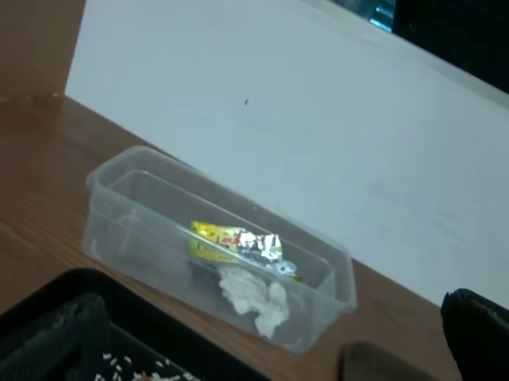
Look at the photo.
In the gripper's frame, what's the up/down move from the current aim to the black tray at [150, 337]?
0.208 metres down.
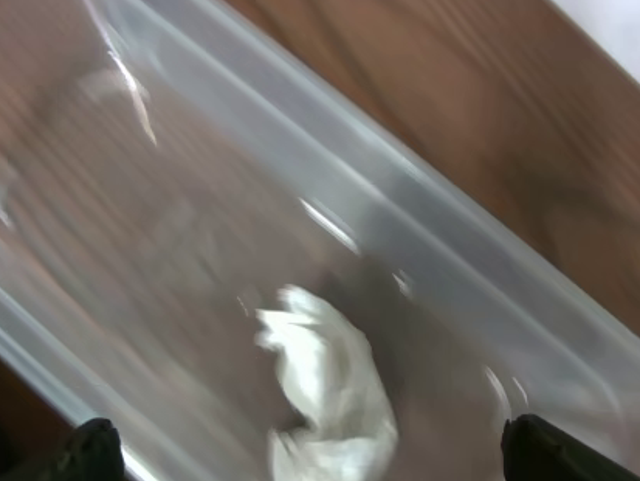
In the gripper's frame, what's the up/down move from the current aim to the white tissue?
0.116 metres down.
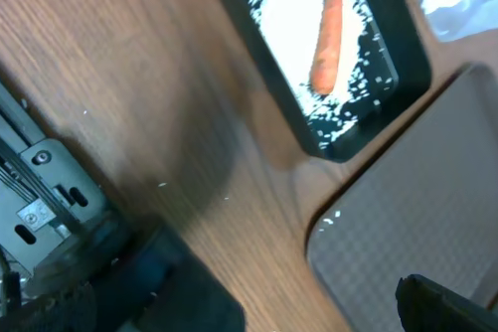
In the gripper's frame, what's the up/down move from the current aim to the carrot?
0.052 metres up.
